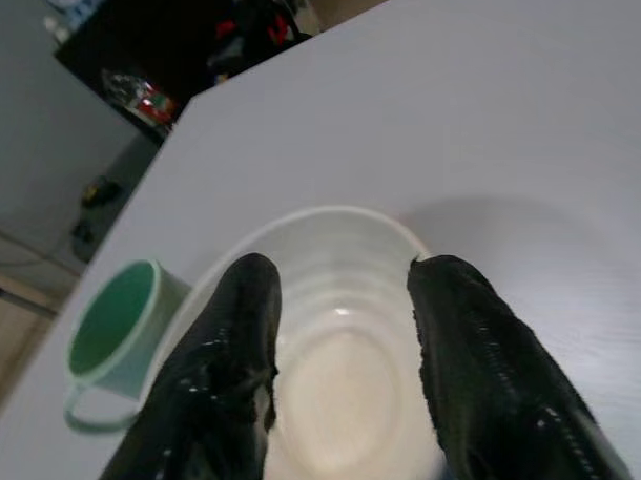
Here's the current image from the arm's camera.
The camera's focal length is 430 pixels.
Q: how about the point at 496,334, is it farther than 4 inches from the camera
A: Nope
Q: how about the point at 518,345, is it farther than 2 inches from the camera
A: Yep
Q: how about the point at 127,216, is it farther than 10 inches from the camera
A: Yep
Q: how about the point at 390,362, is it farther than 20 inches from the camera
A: Nope
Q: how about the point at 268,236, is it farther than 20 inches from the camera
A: Nope
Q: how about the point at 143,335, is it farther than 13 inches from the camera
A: Nope
